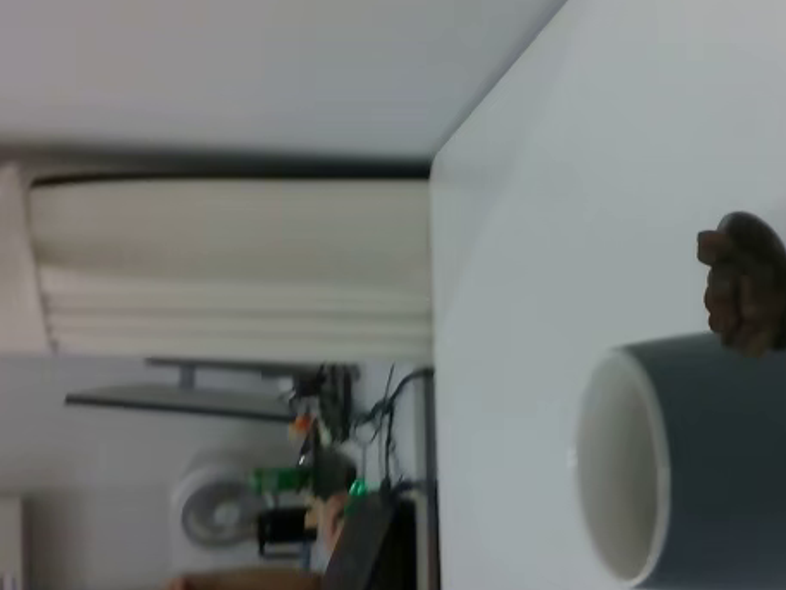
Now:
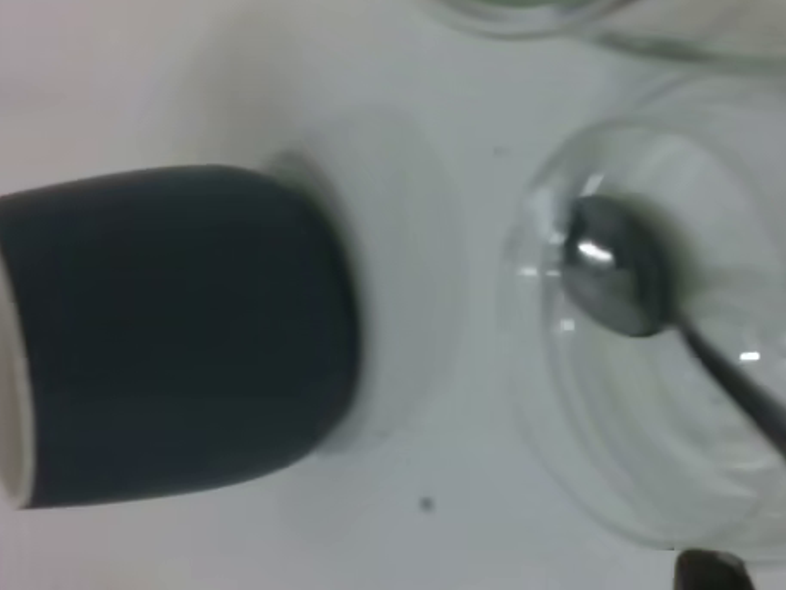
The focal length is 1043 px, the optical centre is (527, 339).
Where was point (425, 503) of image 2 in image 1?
out of view
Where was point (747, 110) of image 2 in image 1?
out of view
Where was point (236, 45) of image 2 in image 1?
out of view
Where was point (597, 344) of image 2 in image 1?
out of view
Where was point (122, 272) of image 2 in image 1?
[736, 421]
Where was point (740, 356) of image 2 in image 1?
out of view
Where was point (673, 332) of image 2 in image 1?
out of view
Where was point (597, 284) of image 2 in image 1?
out of view
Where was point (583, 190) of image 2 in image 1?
out of view
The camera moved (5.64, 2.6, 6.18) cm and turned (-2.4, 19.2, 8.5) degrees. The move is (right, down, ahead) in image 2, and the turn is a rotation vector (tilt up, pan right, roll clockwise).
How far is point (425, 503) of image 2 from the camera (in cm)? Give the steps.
Same point in image 1: out of view, so can't triangulate
Estimated depth: about 28.6 cm
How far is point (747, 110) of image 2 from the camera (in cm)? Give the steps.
Same point in image 1: out of view, so can't triangulate
Estimated depth: about 18.1 cm
